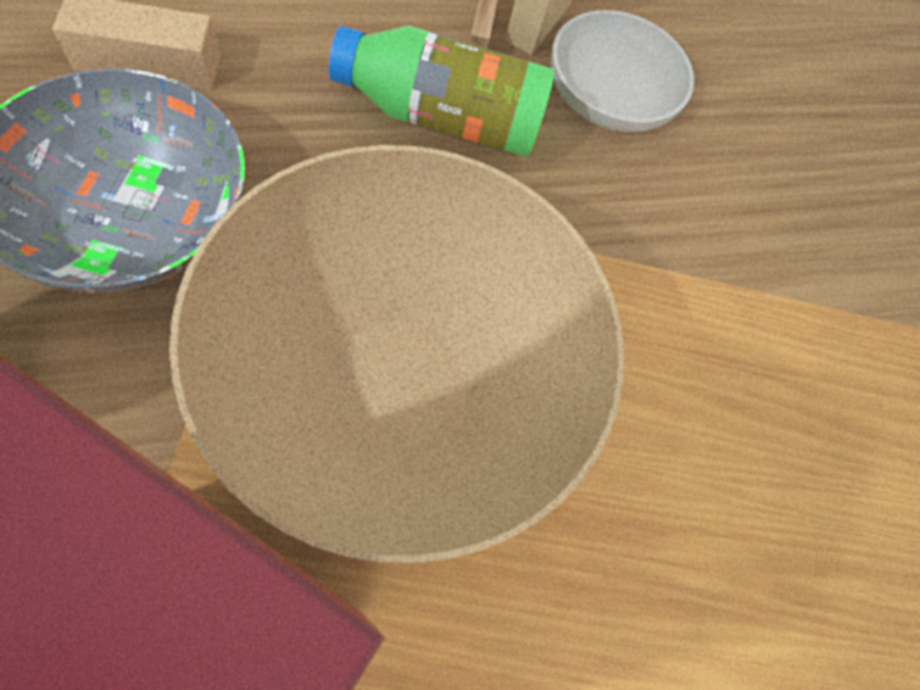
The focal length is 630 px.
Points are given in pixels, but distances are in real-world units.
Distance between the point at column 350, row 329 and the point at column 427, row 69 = 14.8 cm
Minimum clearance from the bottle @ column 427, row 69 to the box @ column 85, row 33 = 6.8 cm
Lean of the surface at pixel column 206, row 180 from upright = 52°
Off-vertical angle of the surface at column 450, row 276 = 46°
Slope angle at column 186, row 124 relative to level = 51°
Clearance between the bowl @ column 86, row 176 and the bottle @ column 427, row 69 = 7.0 cm
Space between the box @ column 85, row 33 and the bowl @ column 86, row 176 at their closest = 3.1 cm
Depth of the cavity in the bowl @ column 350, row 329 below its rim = 7.4 cm
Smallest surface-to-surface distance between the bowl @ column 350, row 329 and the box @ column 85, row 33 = 13.0 cm
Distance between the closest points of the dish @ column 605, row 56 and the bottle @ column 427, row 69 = 1.8 cm
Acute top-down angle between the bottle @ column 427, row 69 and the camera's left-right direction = 13°
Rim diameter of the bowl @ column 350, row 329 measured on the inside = 17.1 cm
